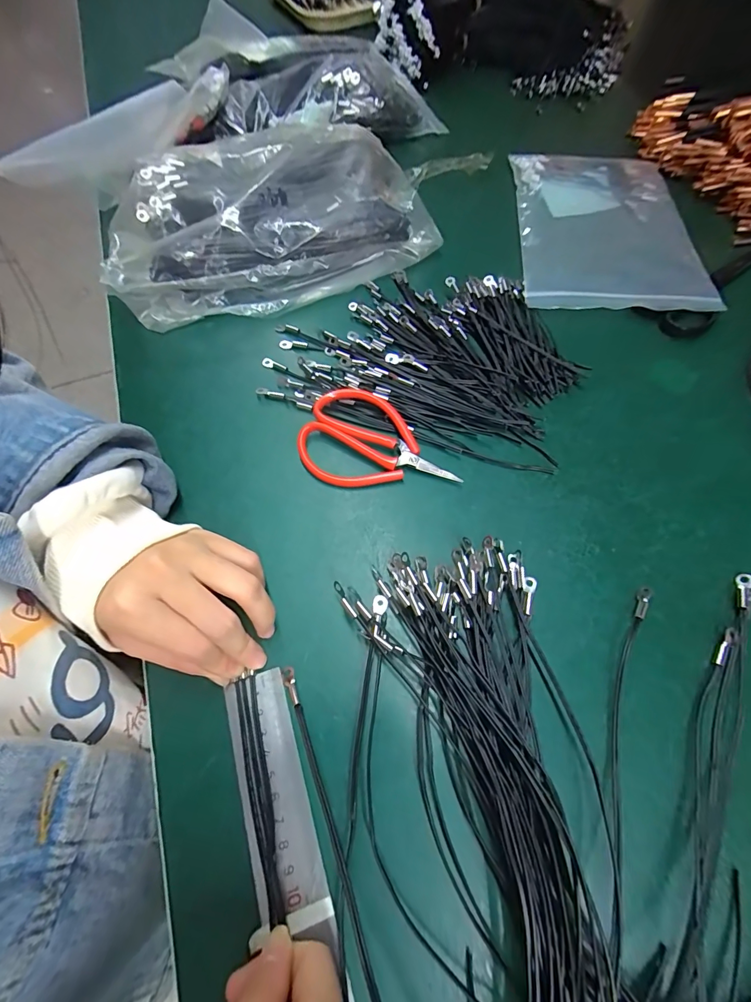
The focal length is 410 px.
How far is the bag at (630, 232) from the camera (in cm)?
38.6
